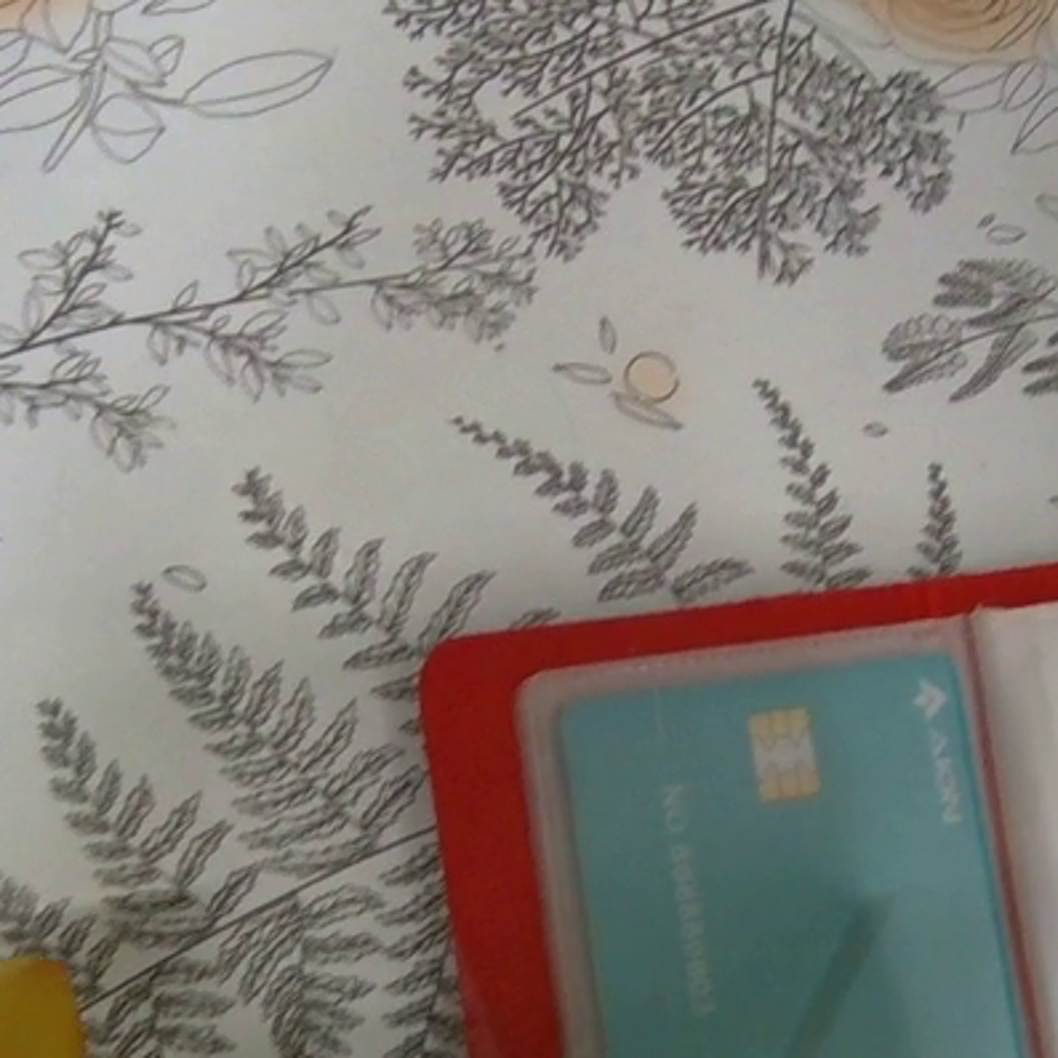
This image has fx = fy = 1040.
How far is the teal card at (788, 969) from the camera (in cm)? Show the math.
True size ~ 5.7 cm
Endpoints: (564, 1000), (1007, 939)
Size in pixels = sqrt((1007 - 564)**2 + (1000 - 939)**2) = 447 px
Distance = focal length * true size / size in pixels = 1040 * 5.7 / 447 = 13.3 cm
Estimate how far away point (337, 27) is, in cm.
14.6
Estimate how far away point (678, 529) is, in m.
0.143
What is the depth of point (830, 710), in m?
0.132
